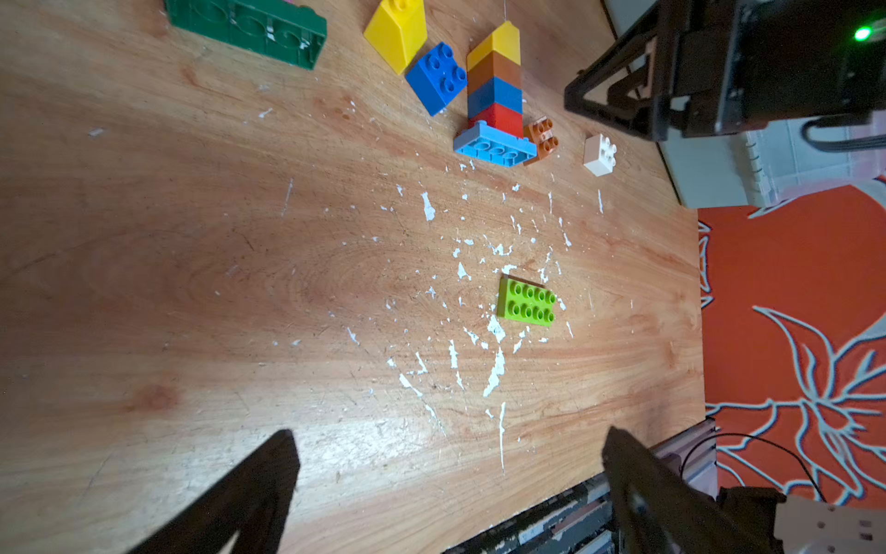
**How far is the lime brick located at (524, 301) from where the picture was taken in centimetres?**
27.1

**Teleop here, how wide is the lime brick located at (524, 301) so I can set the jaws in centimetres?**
3.1

